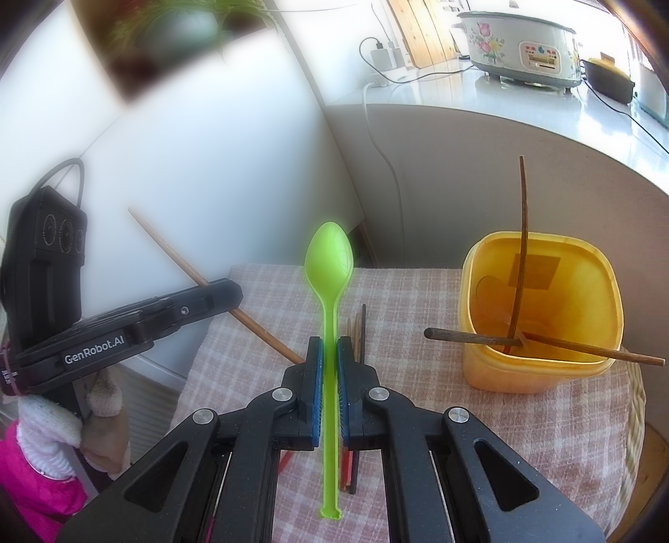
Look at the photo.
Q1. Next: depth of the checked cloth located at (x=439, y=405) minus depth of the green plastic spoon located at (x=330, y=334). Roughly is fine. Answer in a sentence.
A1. The checked cloth located at (x=439, y=405) sits 5 inches further back.

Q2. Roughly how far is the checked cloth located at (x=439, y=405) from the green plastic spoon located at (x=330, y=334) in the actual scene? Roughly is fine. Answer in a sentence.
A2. The distance is about 8 inches.

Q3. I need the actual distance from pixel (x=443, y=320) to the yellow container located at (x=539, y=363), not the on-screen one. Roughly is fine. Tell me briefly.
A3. Around 7 inches.

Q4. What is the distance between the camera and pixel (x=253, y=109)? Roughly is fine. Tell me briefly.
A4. Around 14 inches.

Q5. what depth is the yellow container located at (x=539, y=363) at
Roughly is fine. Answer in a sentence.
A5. It's 4 inches away.

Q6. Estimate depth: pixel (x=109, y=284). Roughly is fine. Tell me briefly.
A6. Depth: 13 inches.

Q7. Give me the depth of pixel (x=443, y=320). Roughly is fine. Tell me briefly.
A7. 11 inches, roughly.

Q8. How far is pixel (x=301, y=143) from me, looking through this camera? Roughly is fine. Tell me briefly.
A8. Estimated at 18 inches.

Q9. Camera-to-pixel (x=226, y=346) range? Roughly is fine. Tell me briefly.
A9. Maybe 15 inches.

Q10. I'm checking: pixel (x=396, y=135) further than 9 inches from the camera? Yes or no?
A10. yes

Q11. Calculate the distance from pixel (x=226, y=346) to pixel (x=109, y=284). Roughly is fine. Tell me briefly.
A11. 10 inches or so.

